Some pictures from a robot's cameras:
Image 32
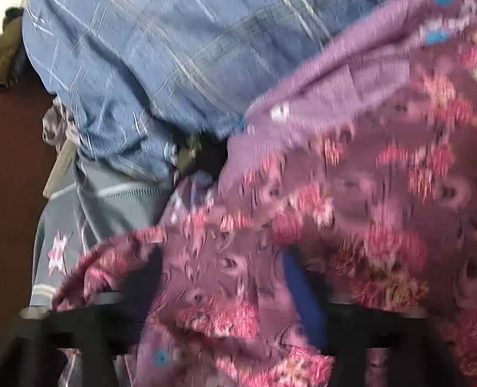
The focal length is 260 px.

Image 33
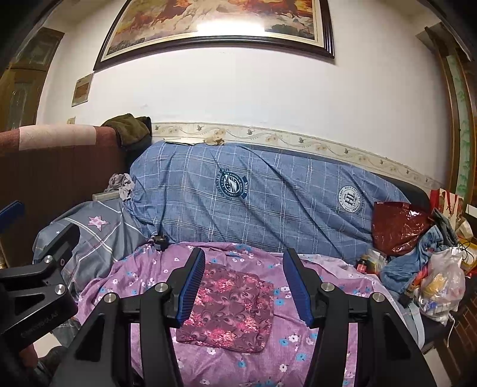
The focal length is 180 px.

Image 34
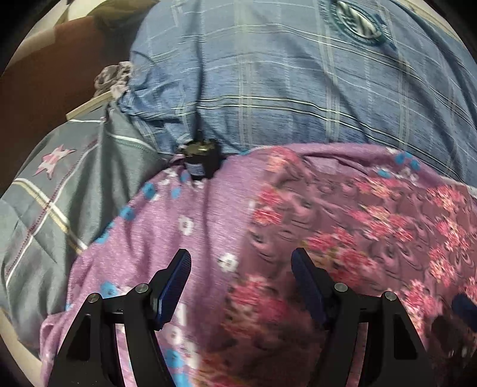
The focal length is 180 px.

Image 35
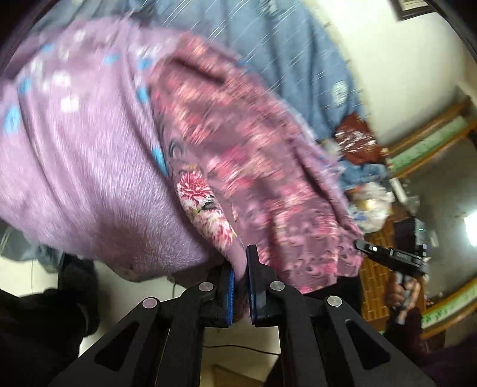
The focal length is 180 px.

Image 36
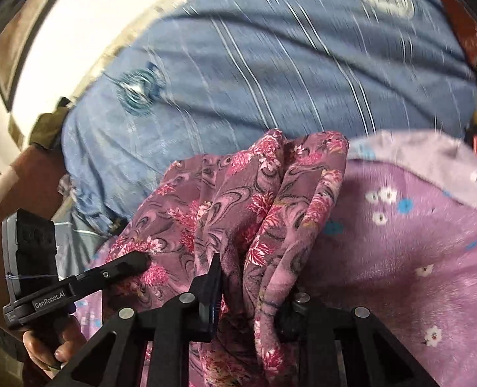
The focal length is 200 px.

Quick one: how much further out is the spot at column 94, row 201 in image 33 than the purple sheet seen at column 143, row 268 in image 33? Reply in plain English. The spot at column 94, row 201 in image 33 is farther by 125 mm.
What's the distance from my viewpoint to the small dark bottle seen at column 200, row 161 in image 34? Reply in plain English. Roughly 314 mm.
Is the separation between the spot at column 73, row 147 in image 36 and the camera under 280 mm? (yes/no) no
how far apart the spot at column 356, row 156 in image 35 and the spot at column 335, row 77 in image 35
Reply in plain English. Close to 481 mm.
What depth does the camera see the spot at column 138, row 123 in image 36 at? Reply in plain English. Close to 418 mm.
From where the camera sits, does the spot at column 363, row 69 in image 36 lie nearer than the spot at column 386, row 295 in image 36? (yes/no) no
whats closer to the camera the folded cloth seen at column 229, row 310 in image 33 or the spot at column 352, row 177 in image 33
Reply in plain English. The folded cloth seen at column 229, row 310 in image 33 is nearer the lens.
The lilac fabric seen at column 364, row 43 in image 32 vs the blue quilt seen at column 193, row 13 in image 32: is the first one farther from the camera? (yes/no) no
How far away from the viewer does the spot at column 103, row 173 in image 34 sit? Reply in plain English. 235 mm.
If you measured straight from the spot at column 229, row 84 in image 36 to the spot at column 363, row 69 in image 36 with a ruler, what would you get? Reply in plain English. Best guess: 231 mm.
